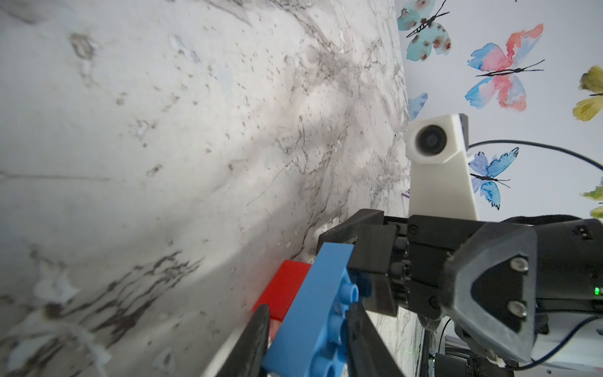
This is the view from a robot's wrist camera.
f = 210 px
[request] whats the distance gripper tips -> the blue lego brick
[cm]
[reply] about 2.1 cm
